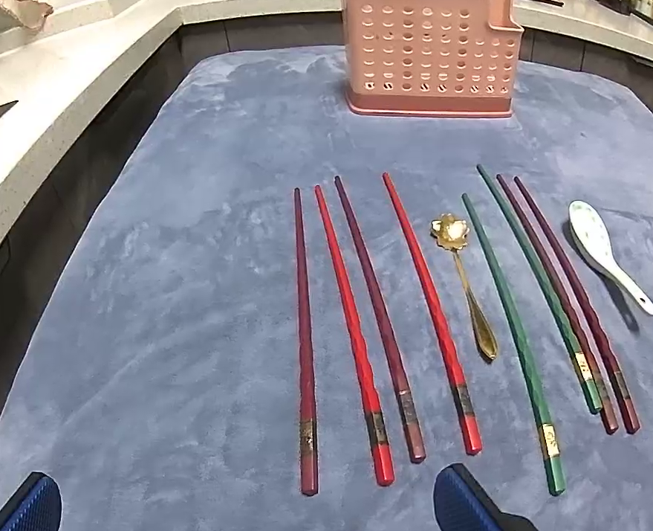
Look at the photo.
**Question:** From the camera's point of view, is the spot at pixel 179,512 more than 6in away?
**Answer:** yes

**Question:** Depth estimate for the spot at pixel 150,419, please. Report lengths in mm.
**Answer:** 236

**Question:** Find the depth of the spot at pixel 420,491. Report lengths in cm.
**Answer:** 20.7

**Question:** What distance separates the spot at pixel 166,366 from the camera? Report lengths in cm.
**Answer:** 26.1

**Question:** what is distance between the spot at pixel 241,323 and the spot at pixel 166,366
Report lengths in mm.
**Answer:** 54

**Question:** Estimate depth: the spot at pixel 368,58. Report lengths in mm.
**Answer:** 426

